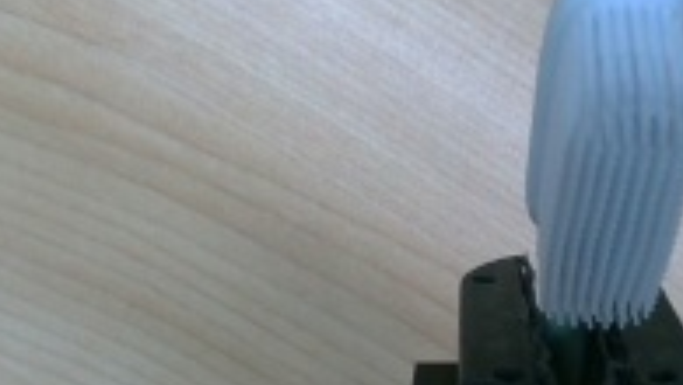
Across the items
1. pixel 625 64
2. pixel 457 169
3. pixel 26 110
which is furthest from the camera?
pixel 26 110

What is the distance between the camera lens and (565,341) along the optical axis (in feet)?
0.289

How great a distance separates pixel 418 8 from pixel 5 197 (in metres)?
0.121

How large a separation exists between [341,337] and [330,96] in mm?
64

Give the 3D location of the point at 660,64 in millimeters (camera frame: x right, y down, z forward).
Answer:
(30, -12, 69)

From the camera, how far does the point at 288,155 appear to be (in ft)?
0.692

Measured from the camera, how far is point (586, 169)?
7.2 cm

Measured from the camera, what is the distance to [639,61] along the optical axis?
0.070m

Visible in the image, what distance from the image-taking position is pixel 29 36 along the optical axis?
22.5 cm

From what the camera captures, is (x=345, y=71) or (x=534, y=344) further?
(x=345, y=71)

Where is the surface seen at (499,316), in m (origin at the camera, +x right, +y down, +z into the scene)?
(0.019, 0.015, 0.090)

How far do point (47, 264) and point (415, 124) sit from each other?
0.344ft

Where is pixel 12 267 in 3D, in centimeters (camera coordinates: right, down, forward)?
(-8.6, 2.1, 22.2)

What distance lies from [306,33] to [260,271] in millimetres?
64

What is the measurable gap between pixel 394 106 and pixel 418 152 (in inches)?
0.54

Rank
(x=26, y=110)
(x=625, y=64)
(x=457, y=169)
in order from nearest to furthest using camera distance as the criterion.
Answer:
(x=625, y=64)
(x=457, y=169)
(x=26, y=110)

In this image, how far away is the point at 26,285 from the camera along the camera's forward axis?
0.221 m

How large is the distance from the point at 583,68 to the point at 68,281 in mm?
178

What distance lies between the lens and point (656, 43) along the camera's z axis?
7.0 centimetres

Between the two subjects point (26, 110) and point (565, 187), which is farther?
point (26, 110)

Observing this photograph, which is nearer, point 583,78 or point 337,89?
point 583,78

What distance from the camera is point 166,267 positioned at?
214 mm

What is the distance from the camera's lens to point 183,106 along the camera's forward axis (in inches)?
8.53
